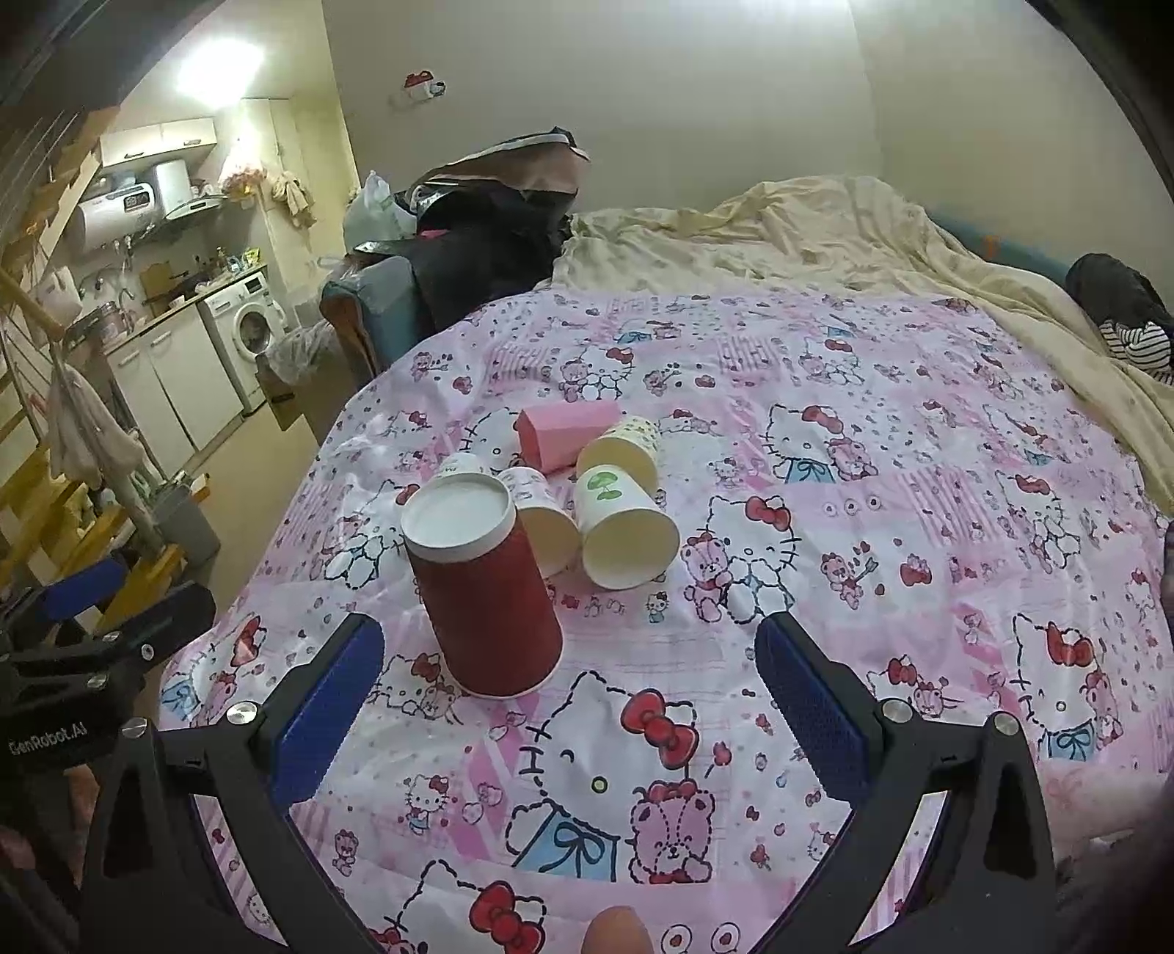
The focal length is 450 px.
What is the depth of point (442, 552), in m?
0.204
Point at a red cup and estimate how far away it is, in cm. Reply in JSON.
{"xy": [483, 591], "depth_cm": 21.9}
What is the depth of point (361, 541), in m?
0.388
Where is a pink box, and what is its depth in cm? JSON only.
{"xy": [552, 432], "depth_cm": 41.8}
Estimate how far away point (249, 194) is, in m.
1.881
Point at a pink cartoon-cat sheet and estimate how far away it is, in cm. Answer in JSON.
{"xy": [874, 468], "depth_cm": 36.6}
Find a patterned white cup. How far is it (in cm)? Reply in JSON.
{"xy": [552, 531], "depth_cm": 32.4}
